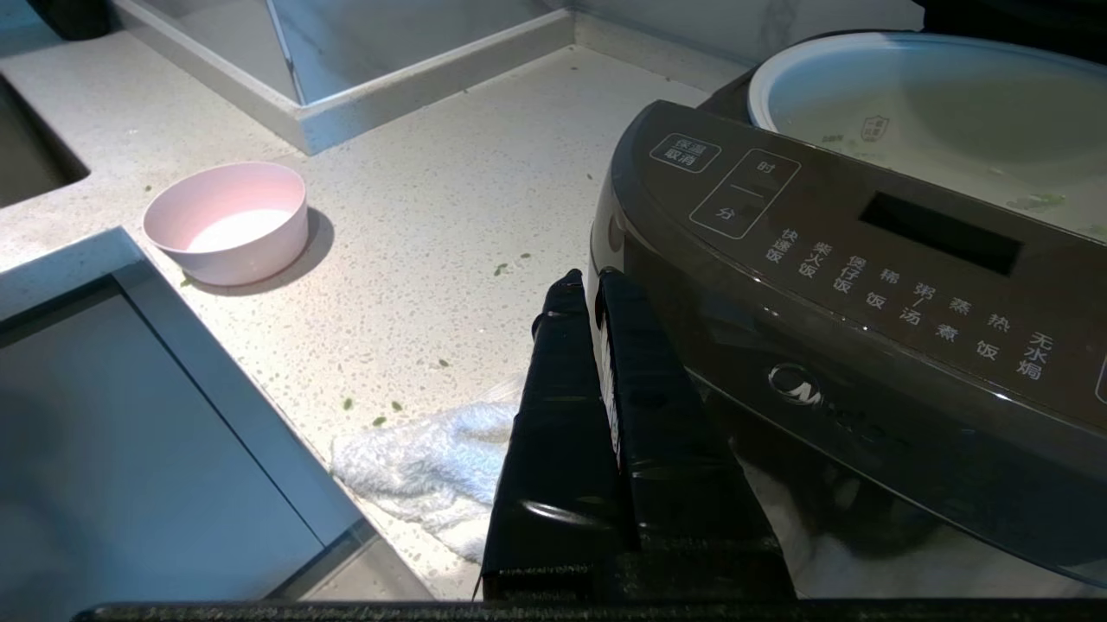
Operator: How wide should I open the fingers to get around the bowl seen at 225,221?
Robot: 4.5 inches
Operator: The white towel and the bowl seen at 225,221: which of them is farther from the lens?
Robot: The bowl
Operator: What depth would a depth sensor at the camera report for the rice cooker?
Robot: 6.7 inches
